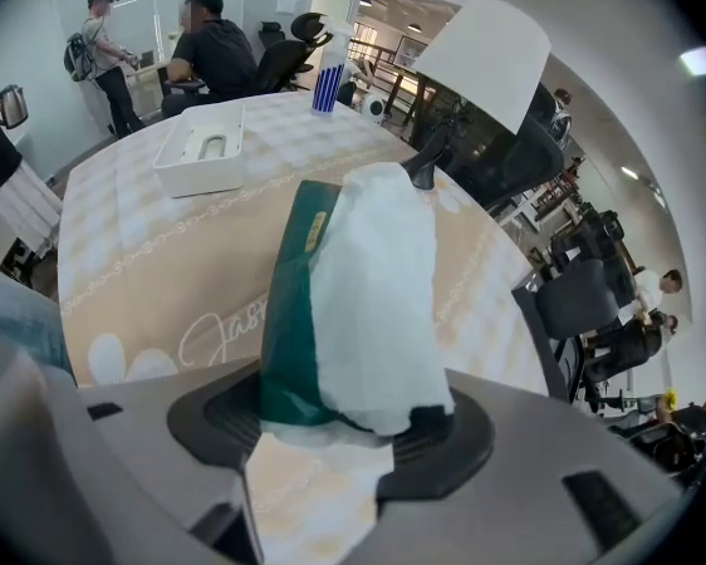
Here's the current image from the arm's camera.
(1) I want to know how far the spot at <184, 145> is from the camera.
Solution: Seen from the camera, the spot at <184, 145> lies at a depth of 0.210 m.
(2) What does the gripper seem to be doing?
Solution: Handling a pack of tissues
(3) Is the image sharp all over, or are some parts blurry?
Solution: Some parts are blurry
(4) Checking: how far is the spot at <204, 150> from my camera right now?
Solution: The spot at <204, 150> appears at a camera distance of 0.235 m.
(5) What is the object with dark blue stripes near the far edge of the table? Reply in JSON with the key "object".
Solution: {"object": "bottle"}
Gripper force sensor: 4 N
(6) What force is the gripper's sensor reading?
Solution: 4 N
